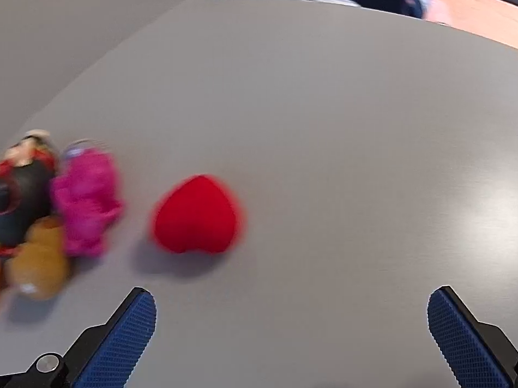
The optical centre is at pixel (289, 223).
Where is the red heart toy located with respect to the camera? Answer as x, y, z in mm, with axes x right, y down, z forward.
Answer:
-46, 8, 158
